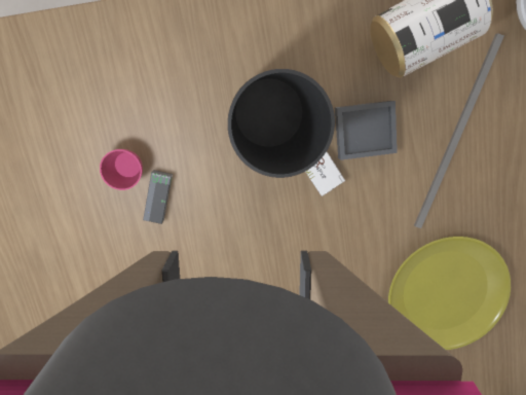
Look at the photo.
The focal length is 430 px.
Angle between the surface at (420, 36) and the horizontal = 5 degrees
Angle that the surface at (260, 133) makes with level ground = 0 degrees
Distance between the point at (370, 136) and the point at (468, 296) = 28.0 centimetres
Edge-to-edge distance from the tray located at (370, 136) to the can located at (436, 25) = 3.1 centimetres
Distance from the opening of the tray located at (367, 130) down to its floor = 0.9 centimetres
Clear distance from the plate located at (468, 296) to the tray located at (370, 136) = 13.3 centimetres
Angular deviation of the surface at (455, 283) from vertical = 90 degrees
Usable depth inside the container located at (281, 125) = 15.7 centimetres
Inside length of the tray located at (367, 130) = 6.1 centimetres
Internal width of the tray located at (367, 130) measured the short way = 5.3 centimetres
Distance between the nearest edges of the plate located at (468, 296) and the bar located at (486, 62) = 2.2 centimetres
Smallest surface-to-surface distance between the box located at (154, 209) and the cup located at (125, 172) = 1.1 centimetres
